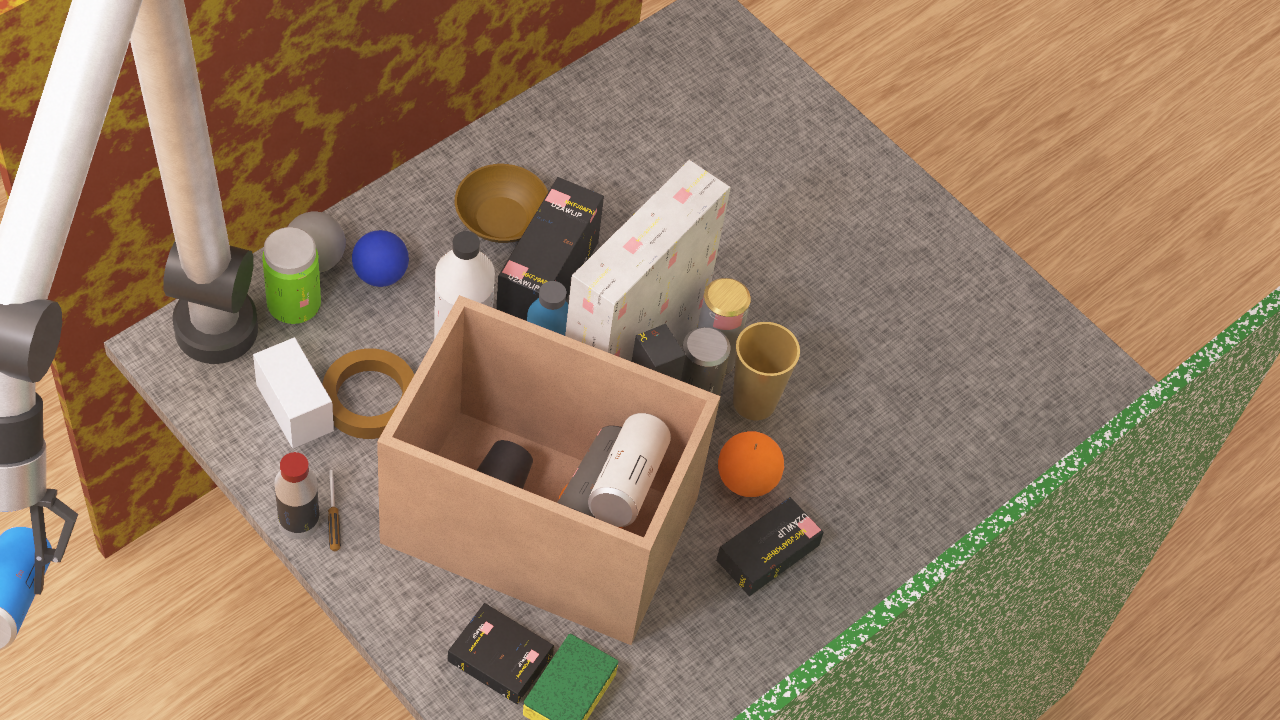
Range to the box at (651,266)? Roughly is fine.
2.3 metres
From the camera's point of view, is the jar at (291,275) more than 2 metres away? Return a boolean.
true
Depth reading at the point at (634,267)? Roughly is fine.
2.3 metres
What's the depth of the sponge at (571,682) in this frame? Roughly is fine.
2.3 metres
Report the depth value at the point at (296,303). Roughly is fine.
2.5 metres
